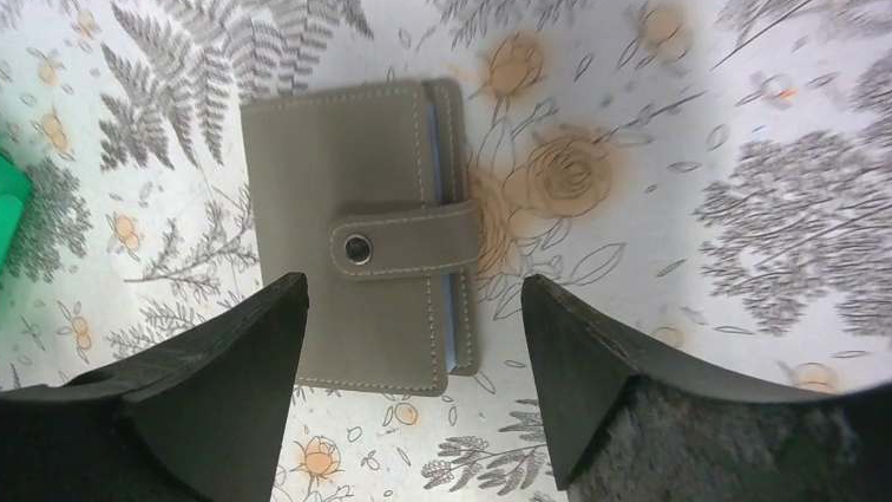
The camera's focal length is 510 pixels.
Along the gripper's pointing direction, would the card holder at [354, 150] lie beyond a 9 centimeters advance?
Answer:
No.
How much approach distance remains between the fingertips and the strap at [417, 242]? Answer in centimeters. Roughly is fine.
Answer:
2 centimeters.
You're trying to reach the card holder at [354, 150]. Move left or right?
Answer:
Left.
